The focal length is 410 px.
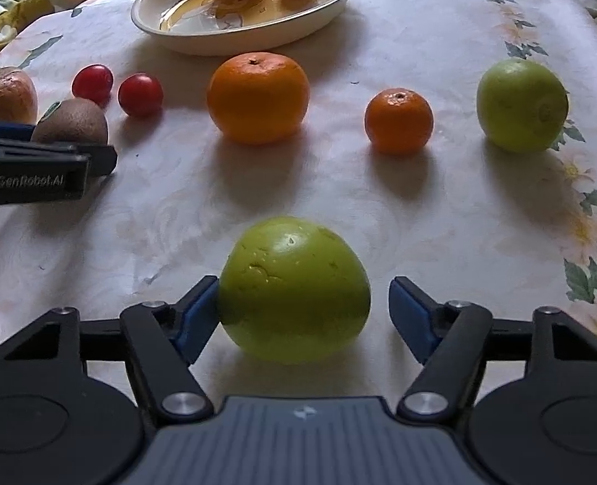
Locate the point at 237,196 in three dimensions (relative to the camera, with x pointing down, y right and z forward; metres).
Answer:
(-0.023, -0.031, 0.209)

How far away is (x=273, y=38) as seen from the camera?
25.6 centimetres

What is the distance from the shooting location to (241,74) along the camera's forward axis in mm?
199

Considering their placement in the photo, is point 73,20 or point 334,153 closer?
point 334,153

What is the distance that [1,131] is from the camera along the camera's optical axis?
0.19m

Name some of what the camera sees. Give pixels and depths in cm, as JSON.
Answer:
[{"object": "counter", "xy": [464, 206], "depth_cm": 19.1}, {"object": "green apple", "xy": [295, 289], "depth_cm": 11.5}]

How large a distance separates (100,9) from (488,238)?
0.46 metres

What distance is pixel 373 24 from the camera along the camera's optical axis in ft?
0.95

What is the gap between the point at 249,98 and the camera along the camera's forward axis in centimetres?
19.9

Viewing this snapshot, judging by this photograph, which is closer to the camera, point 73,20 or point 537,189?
point 537,189

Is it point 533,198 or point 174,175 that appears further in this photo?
point 174,175

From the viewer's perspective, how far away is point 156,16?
30.9 centimetres

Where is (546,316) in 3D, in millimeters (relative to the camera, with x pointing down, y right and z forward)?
(19, 58, 83)

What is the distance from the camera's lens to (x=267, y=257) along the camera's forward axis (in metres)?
0.12

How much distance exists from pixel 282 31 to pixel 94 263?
0.19m

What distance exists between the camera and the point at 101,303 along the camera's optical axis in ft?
0.59

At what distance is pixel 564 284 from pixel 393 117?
0.12 meters

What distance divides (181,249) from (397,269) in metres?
0.10
